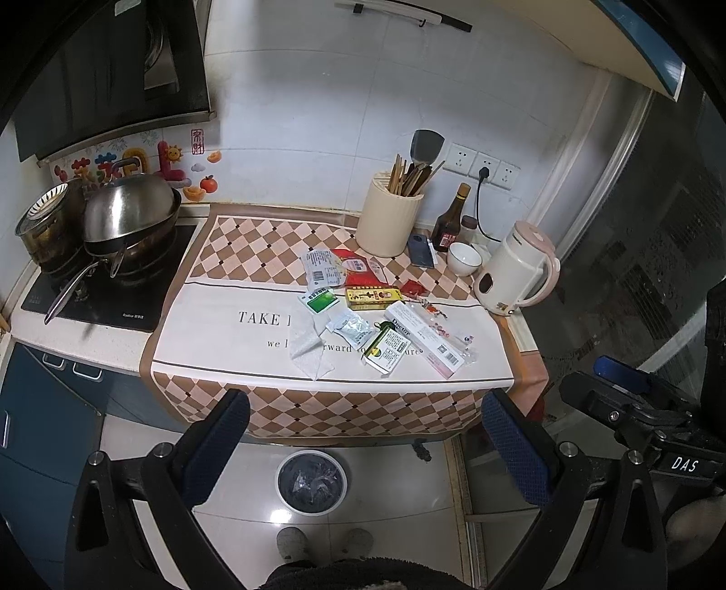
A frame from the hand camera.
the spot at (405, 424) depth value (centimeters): 67.7
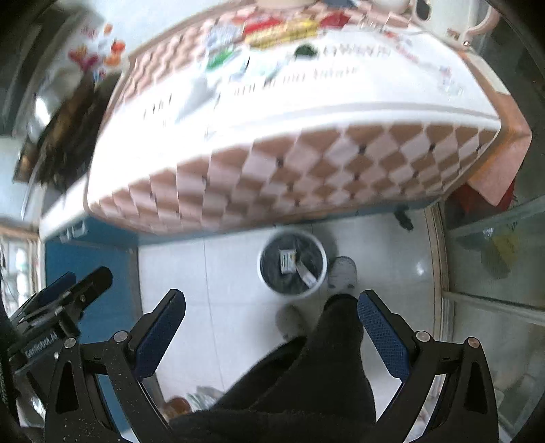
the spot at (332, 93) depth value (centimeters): 21.9
